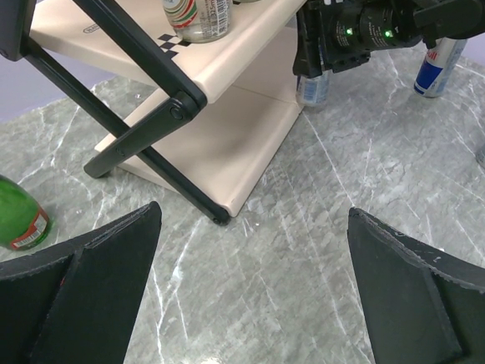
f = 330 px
If the photo were read like a map with north at the top, which of the green bottle located at (25, 223) or the bottom tier would be further south?
the green bottle
Suppose the picture is drawn on a screen starting at its bottom row. Which shows up first, the green bottle located at (25, 223) or the bottom tier?
the green bottle
Camera's view: is rightward or leftward the way to push the green bottle located at (25, 223) so it ends up touching the bottom tier?
rightward
Would a block dropped immediately to the image-left of the bottom tier crowd the space between the bottom tier and the green bottle located at (25, 223)?
yes
